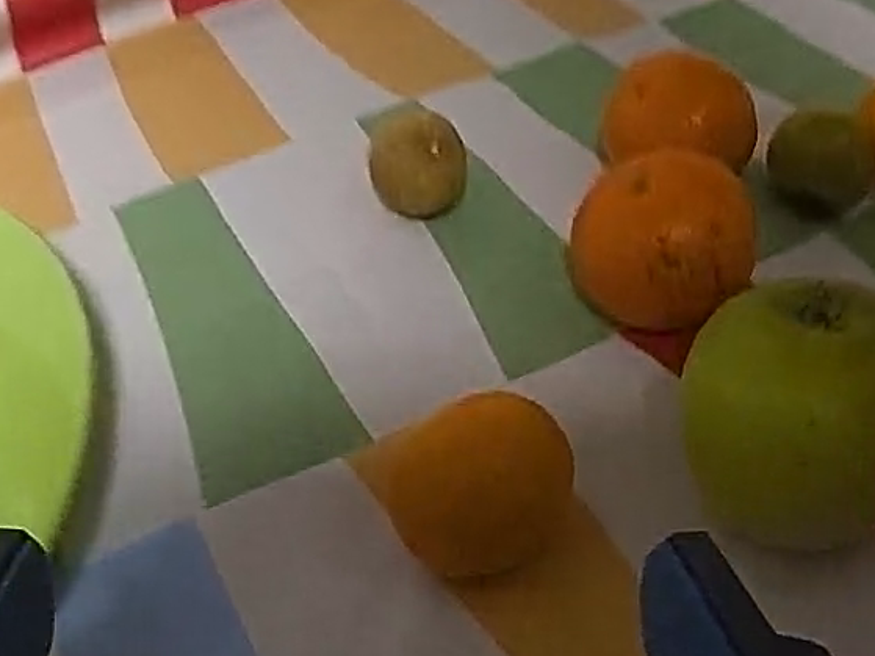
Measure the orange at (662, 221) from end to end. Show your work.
Physical span ~ 3.9 cm
Endpoints: (662, 151), (662, 331)
Span in the image = 331 - 151 = 180 px
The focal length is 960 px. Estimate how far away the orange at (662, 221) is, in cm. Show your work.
Distance from the camera = focal length * physical span / span in the image = 960 * 3.9 / 180 = 20.8 cm
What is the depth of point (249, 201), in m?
0.266
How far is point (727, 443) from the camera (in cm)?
14.9
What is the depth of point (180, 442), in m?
0.204
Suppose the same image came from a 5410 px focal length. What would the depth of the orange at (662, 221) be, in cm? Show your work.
Distance from the camera = focal length * physical span / span in the image = 5410 * 3.9 / 180 = 117.2 cm
